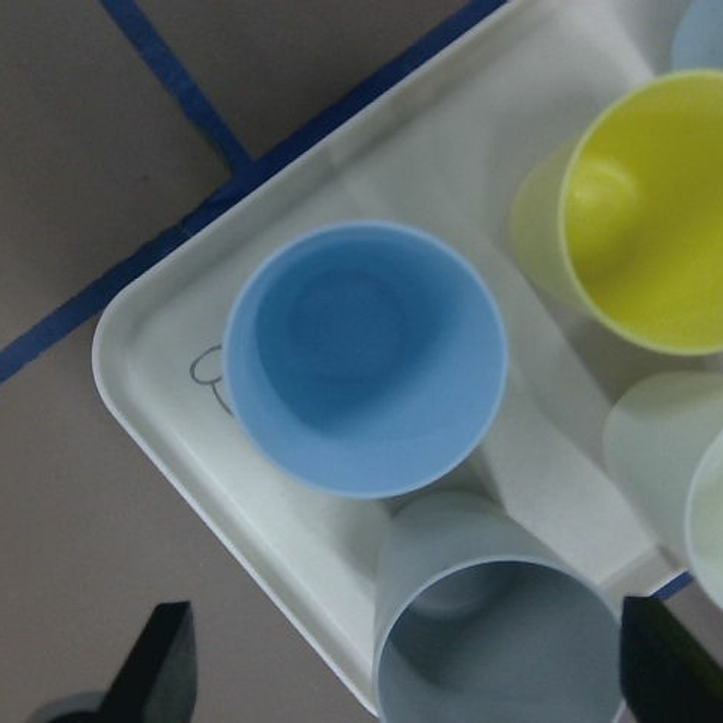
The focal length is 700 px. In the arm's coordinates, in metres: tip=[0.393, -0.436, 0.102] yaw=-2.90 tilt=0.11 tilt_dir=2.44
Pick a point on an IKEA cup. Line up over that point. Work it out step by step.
IKEA cup: pixel (695, 470)
Going straight down, the gripper lands at: (363, 463)
Error right in the image ≈ 0.089 m
Error up in the image ≈ 0.019 m
Image right, in the arm's axes = (cos(yaw), sin(yaw)) = (cos(-2.90), sin(-2.90)) = (-0.971, -0.239)
Image up, in the arm's axes = (-sin(yaw), cos(yaw)) = (0.239, -0.971)
Move = error right × image right + error up × image up = 0.089 × (-0.971, -0.239) + 0.019 × (0.239, -0.971) = (-0.082, -0.040) m
Goal = tip + move = (0.393, -0.436) + (-0.082, -0.040) = (0.311, -0.476) m
Length of the move = √((-0.082)² + (-0.040)²) = 0.091 m
Lined up already (within 0.02 m)? 0.091 ≥ 0.02, so no
